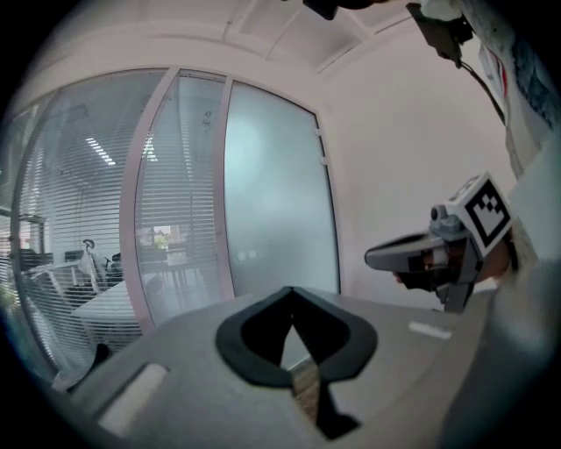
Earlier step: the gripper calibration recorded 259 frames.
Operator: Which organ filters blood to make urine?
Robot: The kidney
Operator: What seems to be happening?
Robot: Someone seems to be holding or testing hand-held grippers in an office room.
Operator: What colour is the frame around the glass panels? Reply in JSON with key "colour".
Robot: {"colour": "white"}
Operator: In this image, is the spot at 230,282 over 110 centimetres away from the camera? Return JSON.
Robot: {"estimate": false}
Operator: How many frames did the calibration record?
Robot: The calibration recorded 259 frames.
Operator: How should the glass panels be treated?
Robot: Gently, avoiding hard knocks
